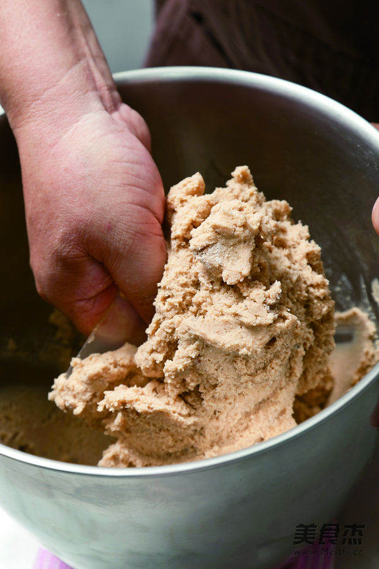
Camera-to-crumbly dough near <216, 335> range?
Answer: Somewhere near 0.385 metres.
How far is the spot at <20, 361> from where the picture was taken?
Answer: The camera is 0.509 metres from the spot at <20, 361>.
How far is the spot at <253, 463> from where the picture was taken?
Answer: 0.333 metres, roughly.
